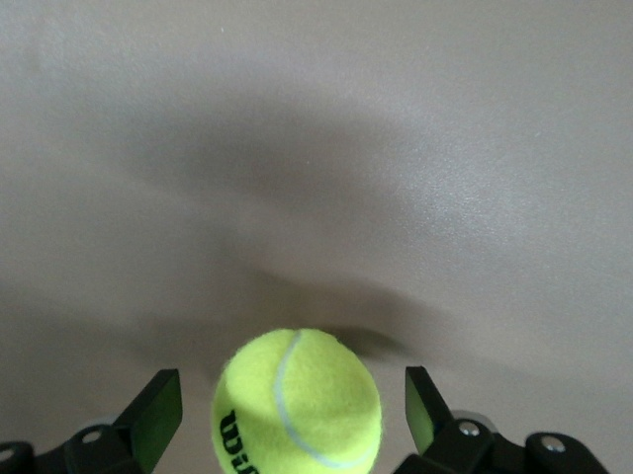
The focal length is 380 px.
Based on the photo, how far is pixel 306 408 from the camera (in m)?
0.138

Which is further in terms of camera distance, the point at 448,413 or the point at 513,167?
the point at 513,167

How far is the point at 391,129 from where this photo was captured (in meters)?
0.169

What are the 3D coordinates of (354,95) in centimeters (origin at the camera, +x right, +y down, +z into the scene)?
(1.6, -6.3, 16.7)

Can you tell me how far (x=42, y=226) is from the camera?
0.187 metres

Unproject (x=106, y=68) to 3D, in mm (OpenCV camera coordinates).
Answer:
(-96, -77, 171)

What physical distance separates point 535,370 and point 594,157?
0.339 feet

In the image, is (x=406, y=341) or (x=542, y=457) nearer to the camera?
(x=542, y=457)

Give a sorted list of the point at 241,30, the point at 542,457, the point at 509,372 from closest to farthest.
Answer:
the point at 542,457, the point at 241,30, the point at 509,372

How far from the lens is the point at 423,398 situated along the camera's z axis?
125 mm

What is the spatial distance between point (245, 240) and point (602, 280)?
16.7cm

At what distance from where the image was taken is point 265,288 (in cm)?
18.7

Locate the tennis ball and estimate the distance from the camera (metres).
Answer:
[297,405], 0.138 metres

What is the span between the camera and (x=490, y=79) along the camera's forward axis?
6.41 inches

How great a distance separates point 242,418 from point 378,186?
111 millimetres

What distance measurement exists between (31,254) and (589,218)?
26.8 cm

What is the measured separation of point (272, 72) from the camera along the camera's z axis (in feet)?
0.550

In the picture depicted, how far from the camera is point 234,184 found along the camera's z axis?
178mm
